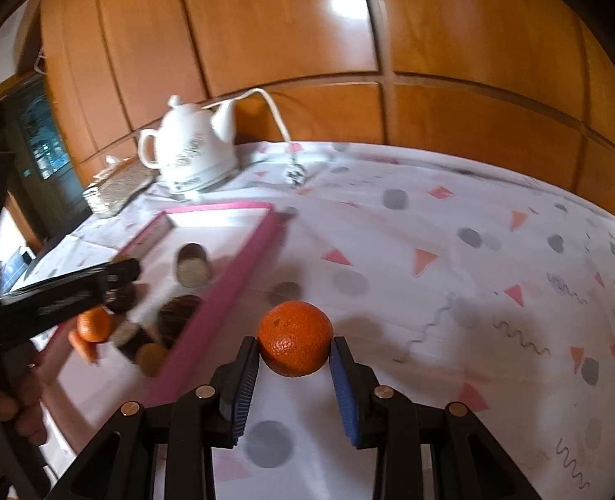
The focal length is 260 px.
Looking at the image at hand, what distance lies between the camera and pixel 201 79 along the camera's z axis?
0.452 metres

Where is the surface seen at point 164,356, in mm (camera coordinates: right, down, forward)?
(-104, 76, 153)

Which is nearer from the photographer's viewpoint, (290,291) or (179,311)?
(179,311)

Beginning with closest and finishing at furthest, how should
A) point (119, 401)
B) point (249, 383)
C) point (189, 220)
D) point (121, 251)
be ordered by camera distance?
point (249, 383) < point (119, 401) < point (121, 251) < point (189, 220)

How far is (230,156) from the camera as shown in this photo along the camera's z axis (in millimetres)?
443

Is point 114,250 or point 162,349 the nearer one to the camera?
point 162,349

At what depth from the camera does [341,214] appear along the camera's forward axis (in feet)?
0.936

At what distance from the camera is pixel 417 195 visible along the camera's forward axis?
0.281 m

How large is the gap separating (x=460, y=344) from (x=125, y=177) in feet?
2.342

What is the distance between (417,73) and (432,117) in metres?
0.079

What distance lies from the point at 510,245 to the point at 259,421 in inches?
12.01

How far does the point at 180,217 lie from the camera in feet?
1.082

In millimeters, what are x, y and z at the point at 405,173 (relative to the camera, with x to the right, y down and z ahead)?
(149, -118, 358)

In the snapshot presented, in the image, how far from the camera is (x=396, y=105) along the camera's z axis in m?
0.365

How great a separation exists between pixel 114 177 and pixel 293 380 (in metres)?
0.625

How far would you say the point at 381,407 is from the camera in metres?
0.068

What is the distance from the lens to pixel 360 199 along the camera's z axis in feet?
1.019

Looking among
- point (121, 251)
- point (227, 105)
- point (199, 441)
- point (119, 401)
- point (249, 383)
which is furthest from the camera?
point (227, 105)

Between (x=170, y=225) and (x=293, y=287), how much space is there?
23.8 cm

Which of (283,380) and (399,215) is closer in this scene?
(283,380)

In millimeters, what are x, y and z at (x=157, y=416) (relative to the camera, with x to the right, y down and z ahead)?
(-48, 53, 59)

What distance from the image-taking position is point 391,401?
0.227 ft

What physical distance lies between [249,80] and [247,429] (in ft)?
1.803
